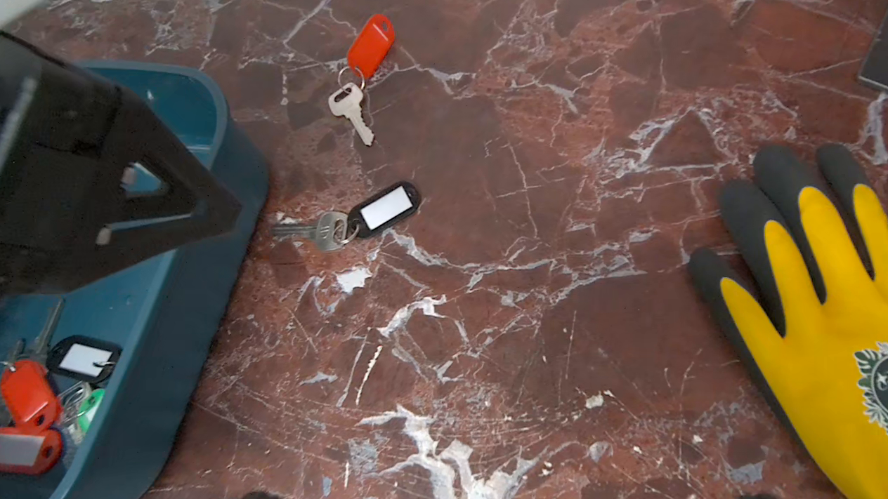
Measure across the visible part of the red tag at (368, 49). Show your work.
True span ≈ 4.4 cm
Edges: (355, 70), (388, 20)
Span in the image = √((388 − 355)² + (70 − 20)²) = 60 px
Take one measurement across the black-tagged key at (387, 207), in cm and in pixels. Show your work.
True span ≈ 5.0 cm
Edges: (347, 229), (418, 191)
Span in the image = √((418 − 347)² + (229 − 191)²) = 81 px
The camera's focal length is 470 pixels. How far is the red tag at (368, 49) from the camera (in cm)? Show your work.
Distance from the camera = focal length × true span / span in the image = 470 × 4.4 / 60 = 34.5 cm
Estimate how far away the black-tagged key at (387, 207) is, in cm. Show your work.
Distance from the camera = focal length × true span / span in the image = 470 × 5.0 / 81 = 29.0 cm
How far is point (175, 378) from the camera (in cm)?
25.4
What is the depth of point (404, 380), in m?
0.265
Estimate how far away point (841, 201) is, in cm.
24.1
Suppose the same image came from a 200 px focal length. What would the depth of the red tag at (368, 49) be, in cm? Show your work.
Distance from the camera = focal length × true span / span in the image = 200 × 4.4 / 60 = 14.7 cm
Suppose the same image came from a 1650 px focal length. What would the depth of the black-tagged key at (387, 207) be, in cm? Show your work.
Distance from the camera = focal length × true span / span in the image = 1650 × 5.0 / 81 = 101.9 cm
